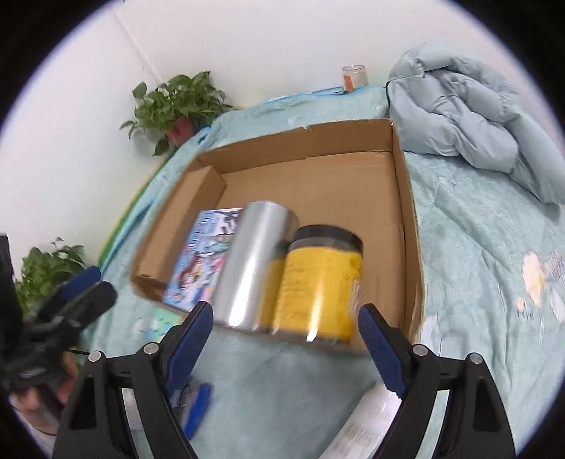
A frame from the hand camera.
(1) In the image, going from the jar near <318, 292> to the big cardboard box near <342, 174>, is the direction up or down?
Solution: up
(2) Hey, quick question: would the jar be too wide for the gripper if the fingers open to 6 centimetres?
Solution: yes
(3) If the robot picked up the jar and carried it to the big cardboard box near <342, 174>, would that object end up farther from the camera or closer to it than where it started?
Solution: farther
